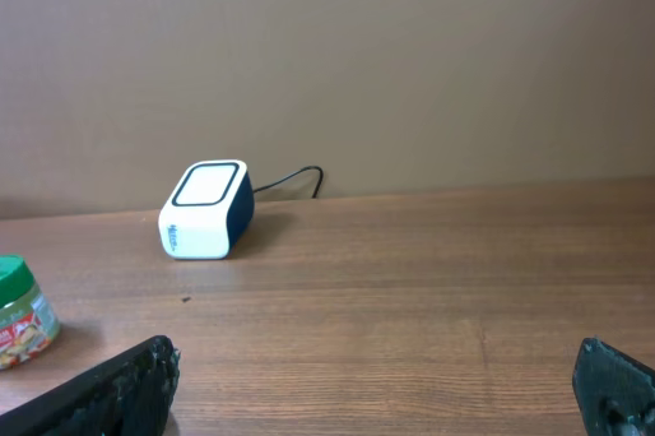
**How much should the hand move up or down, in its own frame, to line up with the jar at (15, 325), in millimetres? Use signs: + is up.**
-172

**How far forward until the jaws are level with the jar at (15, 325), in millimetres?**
207

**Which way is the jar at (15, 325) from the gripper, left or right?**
left

